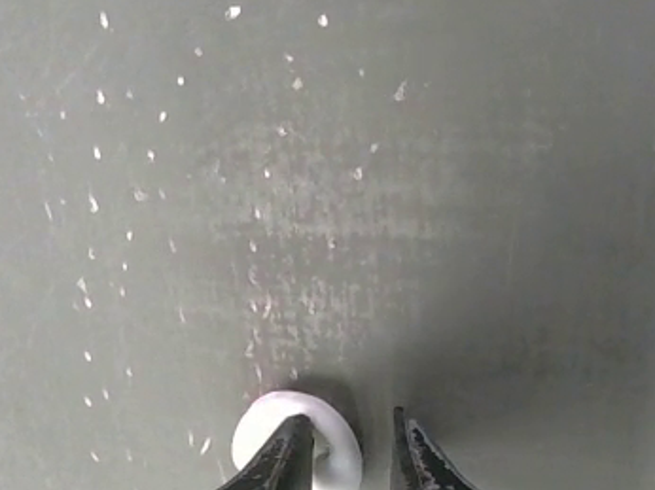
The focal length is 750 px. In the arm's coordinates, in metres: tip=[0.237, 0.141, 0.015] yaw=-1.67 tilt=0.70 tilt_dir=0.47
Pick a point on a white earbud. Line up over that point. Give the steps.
White earbud: pixel (339, 466)
Going straight down, the gripper lands at: (363, 420)
Offset right in the picture ~ -0.003 m
Offset up in the picture ~ -0.009 m
Picture right, in the arm's axes = (cos(yaw), sin(yaw)) = (cos(-1.67), sin(-1.67)) = (-0.099, -0.995)
Picture up, in the arm's axes = (-sin(yaw), cos(yaw)) = (0.995, -0.099)
Move = offset right * picture right + offset up * picture up = -0.003 * (-0.099, -0.995) + (-0.009) * (0.995, -0.099) = (-0.009, 0.004) m
New position = tip + move = (0.237, 0.141) + (-0.009, 0.004) = (0.228, 0.145) m
Distance to move = sqrt((-0.009)**2 + 0.004**2) = 0.010 m
Lined up to begin with (within 0.02 m)? 0.010 < 0.02, so yes
